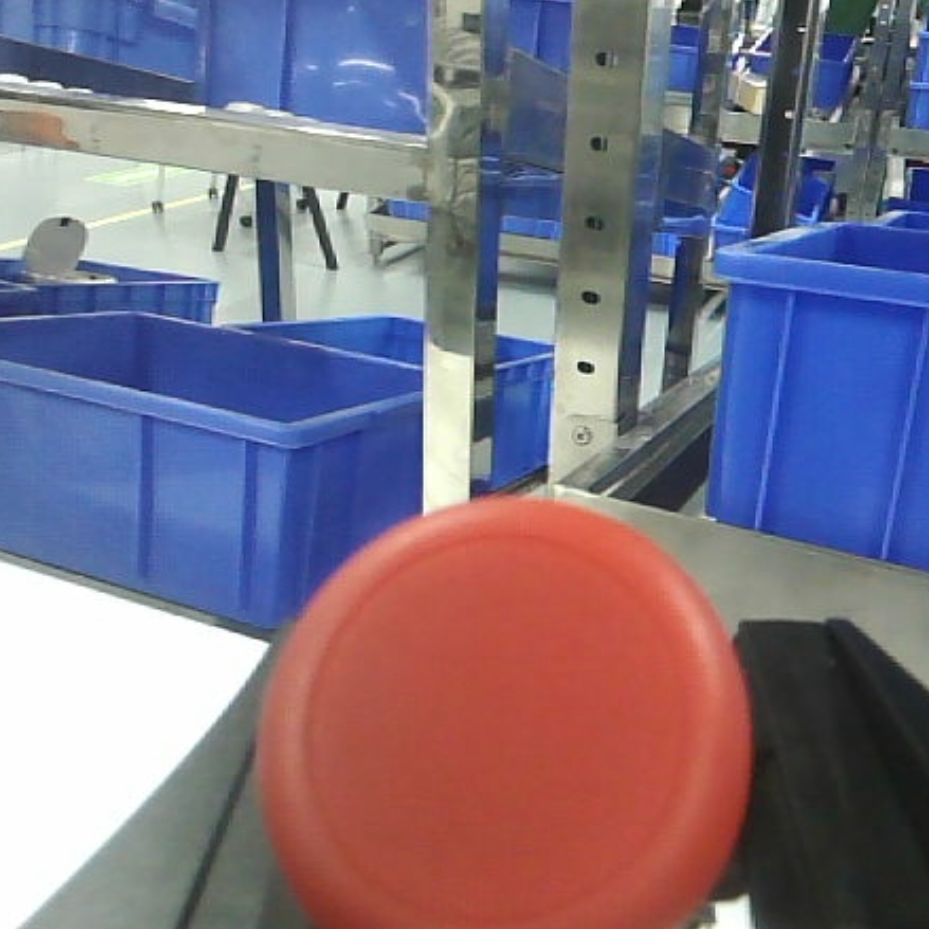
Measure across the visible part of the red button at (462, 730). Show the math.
Real size ≈ 3.9 cm
Edge pixels: (261, 730), (748, 730)
Apparent size = 748 − 261 = 487 px
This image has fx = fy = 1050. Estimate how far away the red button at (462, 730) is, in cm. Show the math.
Distance = focal length × real size / apparent size = 1050 × 3.9 / 487 = 8.4 cm
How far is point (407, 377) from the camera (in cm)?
110.5
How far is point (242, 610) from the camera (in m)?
0.829
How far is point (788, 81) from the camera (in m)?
1.133
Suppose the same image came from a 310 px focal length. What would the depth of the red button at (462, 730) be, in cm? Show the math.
Distance = focal length × real size / apparent size = 310 × 3.9 / 487 = 2.5 cm
